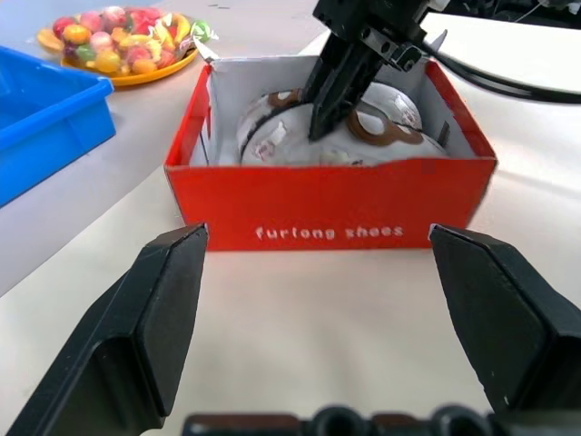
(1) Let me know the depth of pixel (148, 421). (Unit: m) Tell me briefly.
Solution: Pixel (148, 421) lies at roughly 0.067 m from the camera.
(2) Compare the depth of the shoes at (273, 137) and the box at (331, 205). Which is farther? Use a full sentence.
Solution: Comparing the box at (331, 205) and the shoes at (273, 137), the more distant object is the shoes.
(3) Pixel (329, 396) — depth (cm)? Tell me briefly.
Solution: The camera is separated from pixel (329, 396) by 18.1 cm.
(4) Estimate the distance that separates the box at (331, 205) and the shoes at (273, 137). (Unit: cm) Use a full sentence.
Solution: The direct distance between the box at (331, 205) and the shoes at (273, 137) works out to 7.1 cm.
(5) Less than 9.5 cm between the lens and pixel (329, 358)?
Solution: no
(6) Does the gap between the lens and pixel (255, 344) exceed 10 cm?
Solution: yes
